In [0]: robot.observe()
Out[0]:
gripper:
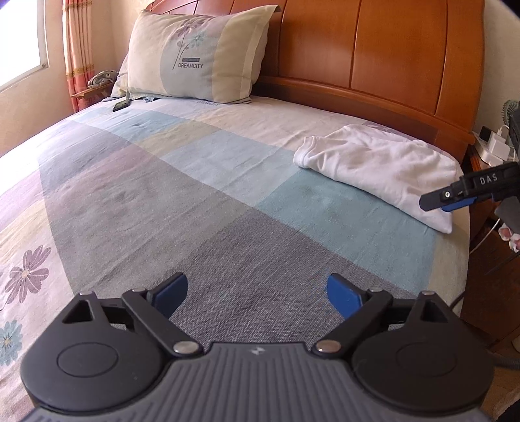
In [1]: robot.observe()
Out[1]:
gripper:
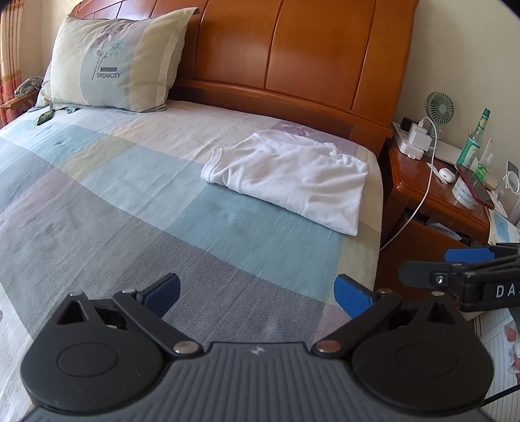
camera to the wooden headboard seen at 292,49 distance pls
~53.1 centimetres
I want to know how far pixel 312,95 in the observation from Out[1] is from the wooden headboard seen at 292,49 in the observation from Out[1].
~14.8 centimetres
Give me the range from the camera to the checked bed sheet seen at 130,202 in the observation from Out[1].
~34.8 centimetres
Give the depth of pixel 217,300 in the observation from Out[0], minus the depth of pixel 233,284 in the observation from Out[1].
-6.2 centimetres
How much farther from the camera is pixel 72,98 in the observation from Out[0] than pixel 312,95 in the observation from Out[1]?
86.1 centimetres
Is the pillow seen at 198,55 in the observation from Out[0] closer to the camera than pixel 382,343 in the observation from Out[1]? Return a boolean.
False
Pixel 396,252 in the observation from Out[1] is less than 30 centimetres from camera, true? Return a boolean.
False
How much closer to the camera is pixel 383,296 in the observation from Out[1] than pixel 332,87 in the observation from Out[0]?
50.6 centimetres
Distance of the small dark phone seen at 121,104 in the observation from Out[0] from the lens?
~85.4 centimetres
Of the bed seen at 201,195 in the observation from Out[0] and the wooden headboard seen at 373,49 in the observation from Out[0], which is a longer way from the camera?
The wooden headboard
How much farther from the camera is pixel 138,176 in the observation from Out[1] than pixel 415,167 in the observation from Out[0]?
6.8 centimetres
